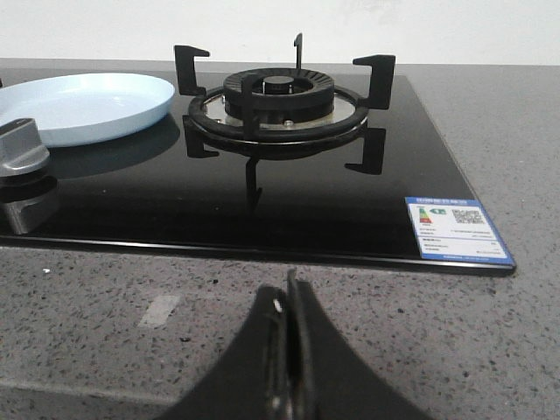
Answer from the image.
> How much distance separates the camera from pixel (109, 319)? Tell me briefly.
Roughly 19.9 cm from the viewpoint.
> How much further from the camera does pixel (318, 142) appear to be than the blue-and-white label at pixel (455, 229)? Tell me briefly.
Close to 11.9 cm.
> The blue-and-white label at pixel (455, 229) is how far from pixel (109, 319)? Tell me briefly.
~19.0 cm
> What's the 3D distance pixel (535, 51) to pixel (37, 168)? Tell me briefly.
68.1 cm or so.
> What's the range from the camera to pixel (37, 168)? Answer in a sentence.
I'd say 30.1 cm.
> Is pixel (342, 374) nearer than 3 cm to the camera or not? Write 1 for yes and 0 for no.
0
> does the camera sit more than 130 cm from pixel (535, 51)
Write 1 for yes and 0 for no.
0
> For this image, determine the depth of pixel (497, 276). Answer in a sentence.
It's roughly 22.5 cm from the lens.
